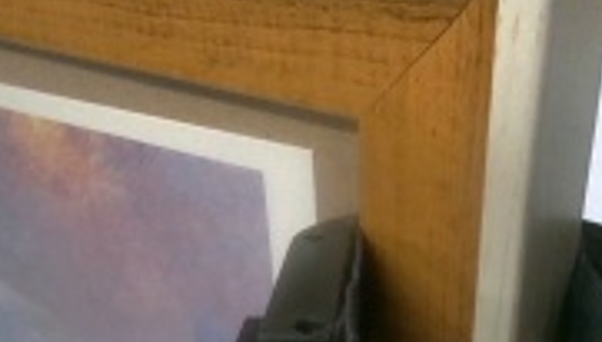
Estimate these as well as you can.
* **the spot at (x=31, y=337) observed depth:** 200 mm
* **3D distance between the spot at (x=434, y=207) and the spot at (x=41, y=263):** 129 mm
* **the spot at (x=264, y=31) depth (from camera):** 96 mm
* **the spot at (x=434, y=207) depth value:** 83 mm
* **the spot at (x=41, y=263) z-depth:** 184 mm
* **the spot at (x=74, y=114) vs the spot at (x=480, y=214) nearer:** The spot at (x=480, y=214)
* **estimated depth of the spot at (x=337, y=4):** 87 mm
